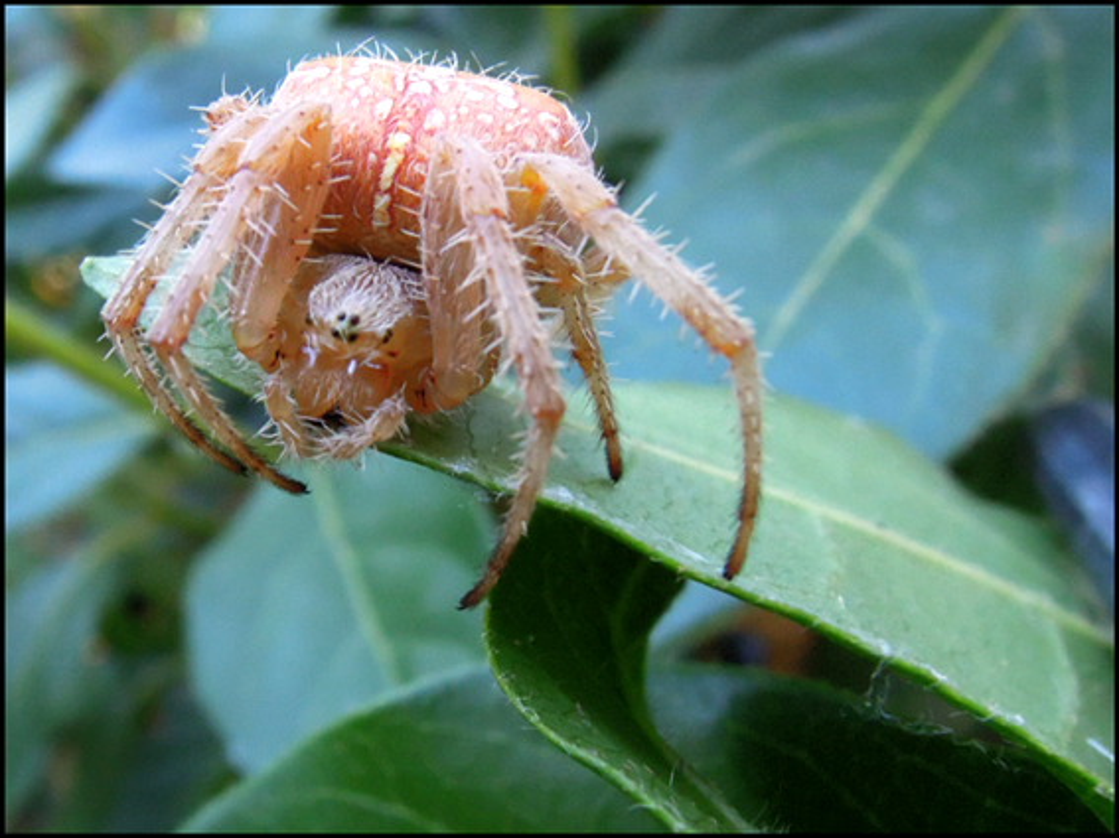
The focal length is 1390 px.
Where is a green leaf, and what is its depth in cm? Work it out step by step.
Pixel: (835, 555)
Edge pixels: (204, 326), (1112, 673)
Apparent size = √((1112 - 204)² + (673 - 326)²) = 972 px
Actual size ≈ 3.2 cm
Depth = focal length × actual size / apparent size = 1390 × 3.2 / 972 = 4.6 cm
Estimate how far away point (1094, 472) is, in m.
0.059
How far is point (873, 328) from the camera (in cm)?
6.3
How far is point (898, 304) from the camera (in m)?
0.064
